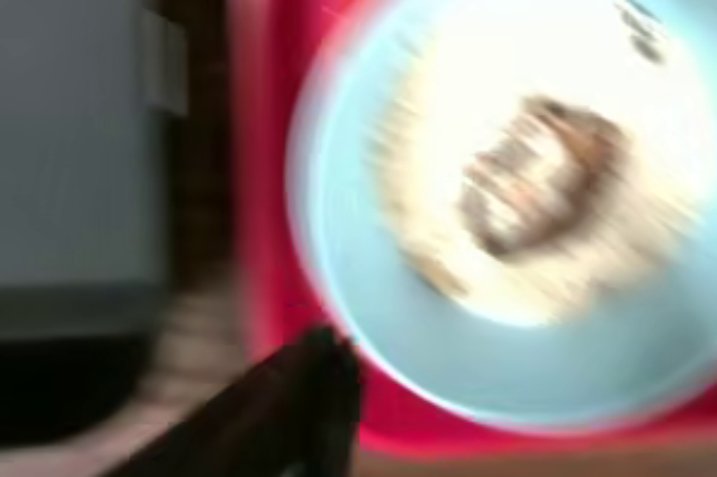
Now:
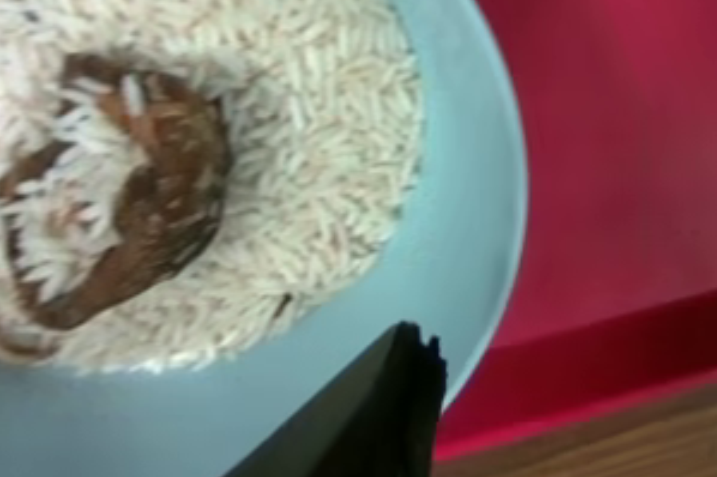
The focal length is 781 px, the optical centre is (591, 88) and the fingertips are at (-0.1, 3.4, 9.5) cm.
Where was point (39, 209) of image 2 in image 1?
[506, 188]
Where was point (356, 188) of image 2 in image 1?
[669, 219]
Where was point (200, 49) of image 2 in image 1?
[607, 113]
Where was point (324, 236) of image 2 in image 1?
[643, 249]
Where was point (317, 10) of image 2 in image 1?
[673, 103]
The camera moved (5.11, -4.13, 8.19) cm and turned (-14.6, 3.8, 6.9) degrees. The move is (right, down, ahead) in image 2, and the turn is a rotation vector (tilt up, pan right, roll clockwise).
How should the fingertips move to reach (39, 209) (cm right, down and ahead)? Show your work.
Match in image 1: (506, 188)
Lens distortion: small
Corrected for the turn = (506, 188) rotated by (14.6, -3.8, -6.9) degrees = (454, 1)
Disparity in x = 454 − 39 = 415 px
Pixels from centre = 454 − 591 = -137 px
Depth = (focal length × move right − pixels from centre × move ahead) ÷ disparity = (781 × 5.11 − (-137) × 8.19) ÷ 415 = (3990.91 − (-1122.03)) ÷ 415 = 5112.94 ÷ 415 = 12.3 cm
Right of the camera = (x − centre x) × depth ÷ focal length = (39 − 591) × 12.3 ÷ 781 = -8.7 cm
Down from the camera = (y − centre y) × depth ÷ focal length = (209 − 88) × 12.3 ÷ 781 = 1.9 cm
From the fingertips = (right, down, depth) − fingertips = (-8.7, 1.9, 12.3) − (-0.1, 3.4, 9.5) = (-8.6, -1.5, 2.8) cm
Between the fingers? no
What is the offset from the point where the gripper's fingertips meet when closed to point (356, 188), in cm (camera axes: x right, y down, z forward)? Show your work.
Match in image 1: (669, 219)
Lens distortion: small
Corrected for the turn = (669, 219) rotated by (14.6, -3.8, -6.9) degrees = (619, 12)
Disparity in x = 619 − 356 = 263 px
Pixels from centre = 619 − 591 = 28 px
Depth = (focal length × move right − pixels from centre × move ahead) ÷ disparity = (781 × 5.11 − 28 × 8.19) ÷ 263 = (3990.91 − 229.32) ÷ 263 = 3761.59 ÷ 263 = 14.3 cm
Right of the camera = (x − centre x) × depth ÷ focal length = (356 − 591) × 14.3 ÷ 781 = -4.3 cm
Down from the camera = (y − centre y) × depth ÷ focal length = (188 − 88) × 14.3 ÷ 781 = 1.8 cm
From the fingertips = (right, down, depth) − fingertips = (-4.3, 1.8, 14.3) − (-0.1, 3.4, 9.5) = (-4.2, -1.6, 4.8) cm
Between the fingers? no
